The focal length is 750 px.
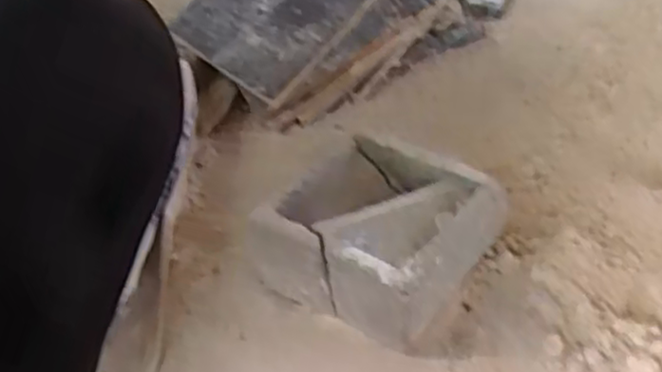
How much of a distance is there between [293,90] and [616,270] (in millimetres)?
458

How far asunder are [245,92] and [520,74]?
0.406m

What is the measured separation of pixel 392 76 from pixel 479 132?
17.7cm

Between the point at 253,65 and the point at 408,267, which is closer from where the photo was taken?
the point at 408,267

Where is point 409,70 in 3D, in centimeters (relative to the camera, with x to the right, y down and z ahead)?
(11.6, -17.1, 110.4)

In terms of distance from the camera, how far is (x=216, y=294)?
0.834 metres

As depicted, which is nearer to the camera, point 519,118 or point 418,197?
point 418,197

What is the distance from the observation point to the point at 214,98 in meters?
1.063

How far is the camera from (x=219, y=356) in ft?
2.547

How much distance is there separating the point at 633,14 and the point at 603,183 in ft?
1.180

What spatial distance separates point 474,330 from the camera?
0.770 metres

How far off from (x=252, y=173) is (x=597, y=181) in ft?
1.359

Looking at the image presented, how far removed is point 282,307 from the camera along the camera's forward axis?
2.596 ft

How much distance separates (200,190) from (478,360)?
15.90 inches

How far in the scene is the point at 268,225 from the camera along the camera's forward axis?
767mm

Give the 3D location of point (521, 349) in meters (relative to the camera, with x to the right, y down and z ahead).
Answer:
(0.189, 0.163, 0.746)

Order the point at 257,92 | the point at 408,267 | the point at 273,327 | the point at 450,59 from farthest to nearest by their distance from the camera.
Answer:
the point at 450,59
the point at 257,92
the point at 273,327
the point at 408,267

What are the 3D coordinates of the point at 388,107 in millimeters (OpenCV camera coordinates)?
(80, -108, 1031)

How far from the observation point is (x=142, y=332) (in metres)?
0.778

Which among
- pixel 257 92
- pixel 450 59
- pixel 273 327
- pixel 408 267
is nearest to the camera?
pixel 408 267

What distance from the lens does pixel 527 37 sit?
3.816 feet

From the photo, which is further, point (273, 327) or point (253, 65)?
point (253, 65)

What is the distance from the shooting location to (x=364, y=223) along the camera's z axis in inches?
30.05
